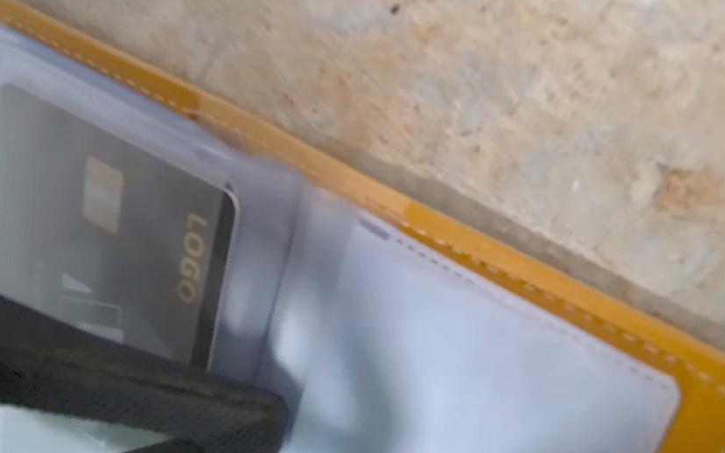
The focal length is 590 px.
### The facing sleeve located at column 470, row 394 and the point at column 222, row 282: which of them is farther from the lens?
the point at column 222, row 282

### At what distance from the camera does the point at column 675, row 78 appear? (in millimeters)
around 75 mm

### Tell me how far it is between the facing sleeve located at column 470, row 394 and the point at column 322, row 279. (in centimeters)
around 3.2 cm

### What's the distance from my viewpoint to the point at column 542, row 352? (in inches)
around 3.5 in

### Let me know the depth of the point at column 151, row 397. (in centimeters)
around 9.0 cm

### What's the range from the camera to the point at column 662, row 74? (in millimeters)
around 76 mm

